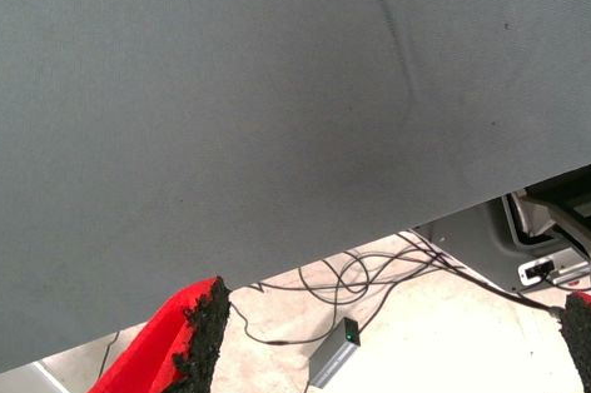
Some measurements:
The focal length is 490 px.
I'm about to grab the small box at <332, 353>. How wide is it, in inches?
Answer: 3.2
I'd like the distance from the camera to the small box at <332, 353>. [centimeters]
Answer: 126.0
